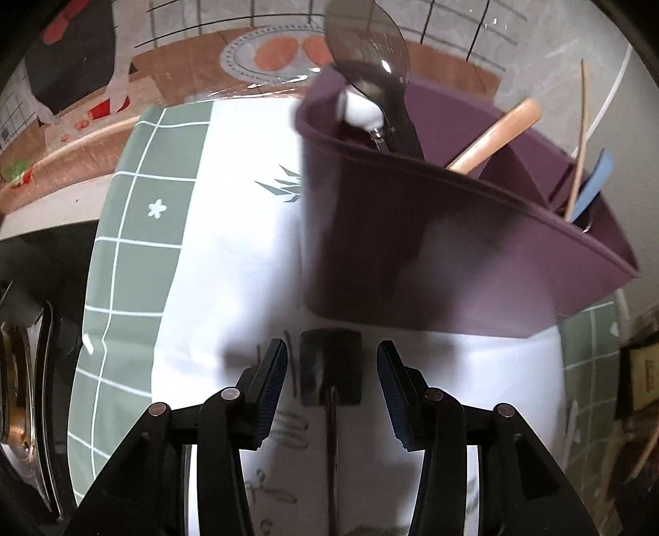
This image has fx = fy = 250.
- Guess how far the flat dark utensil at (330,367) is from the lens. Use meters. Round it. Tell me briefly.
- 0.13 m from the camera.
- Where along the depth axis is the spot at pixel (492,244), counting from the camera? Use meters. Round it. Tell me briefly.
- 0.07 m, roughly.
- How far is the spot at pixel (246,444) from me, looking through this camera? Use meters. Round it. Answer in a sentence.
- It's about 0.06 m away.
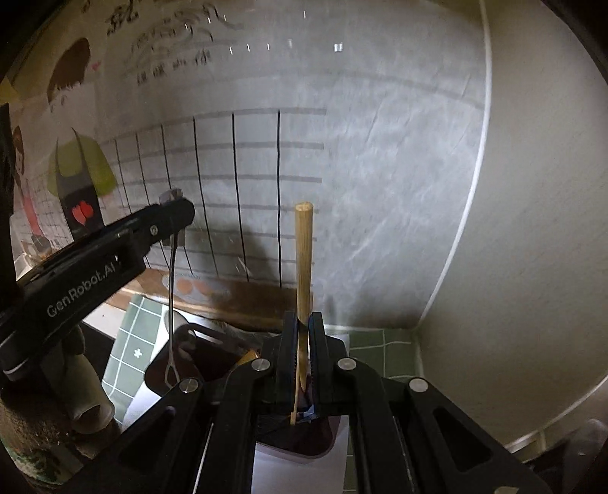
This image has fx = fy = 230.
- Guess how far the chopstick at (304,262) is from the lens. Use meters. Round it. Tell me briefly.
- 0.09 m from the camera.
- Where along the depth axis is the tiled wall at (342,171), counting from the camera? Use meters. Round it. Tell me briefly.
- 0.19 m, roughly.
- How far is the purple holder at (213,361) from me, looking through this camera? Use meters. Round it. Answer in a sentence.
- It's about 0.22 m away.
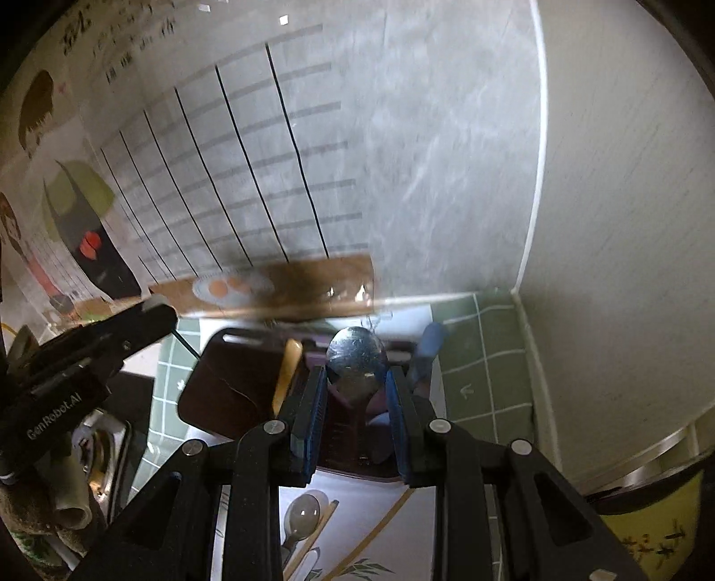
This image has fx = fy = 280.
- Guess how far the spot at pixel (278,394) is from the lens. Use meters. Round it. Tell me briefly.
- 0.20 m from the camera.
- Where along the depth axis is the steel spoon at (356,362), counting from the camera? Use meters. Round it. Tell me briefly.
- 0.12 m, roughly.
- How far is the utensil holder at (215,385) from me, looking through this camera? Use meters. Round it. Answer in a sentence.
- It's about 0.21 m away.
